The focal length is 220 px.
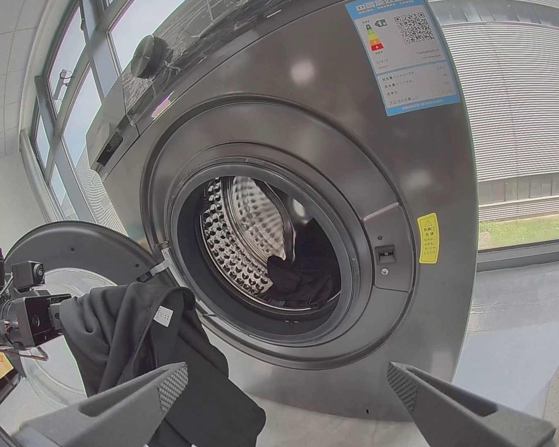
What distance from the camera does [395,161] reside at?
17.7 cm

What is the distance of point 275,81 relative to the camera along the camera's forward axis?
0.19m

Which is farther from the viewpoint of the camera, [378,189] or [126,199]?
[126,199]

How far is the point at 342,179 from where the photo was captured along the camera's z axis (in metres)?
0.21

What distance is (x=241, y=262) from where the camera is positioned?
1.666ft

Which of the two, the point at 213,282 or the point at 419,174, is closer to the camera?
the point at 419,174

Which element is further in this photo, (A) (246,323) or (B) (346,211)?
(A) (246,323)

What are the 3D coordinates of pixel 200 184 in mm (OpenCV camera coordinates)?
(-106, -54, 282)

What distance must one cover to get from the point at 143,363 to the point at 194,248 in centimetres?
25.3

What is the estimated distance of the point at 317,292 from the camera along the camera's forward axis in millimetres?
395

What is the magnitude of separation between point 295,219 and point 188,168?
330 mm

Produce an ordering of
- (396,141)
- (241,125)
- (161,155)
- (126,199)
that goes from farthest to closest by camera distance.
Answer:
1. (126,199)
2. (161,155)
3. (241,125)
4. (396,141)

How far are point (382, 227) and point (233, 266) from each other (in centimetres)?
35.9

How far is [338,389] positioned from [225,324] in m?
0.27

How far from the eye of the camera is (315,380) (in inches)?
14.23

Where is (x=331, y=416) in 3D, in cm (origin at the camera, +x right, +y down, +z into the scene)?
(13.3, 48.1, 40.3)

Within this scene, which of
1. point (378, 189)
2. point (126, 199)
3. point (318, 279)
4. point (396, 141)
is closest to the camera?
point (396, 141)

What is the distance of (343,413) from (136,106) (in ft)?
2.37

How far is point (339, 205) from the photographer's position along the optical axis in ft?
0.73

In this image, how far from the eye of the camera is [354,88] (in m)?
0.17

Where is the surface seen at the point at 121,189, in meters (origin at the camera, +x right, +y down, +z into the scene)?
(-0.300, -0.074, 0.360)

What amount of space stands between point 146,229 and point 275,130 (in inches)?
12.56

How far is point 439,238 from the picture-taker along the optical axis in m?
0.18
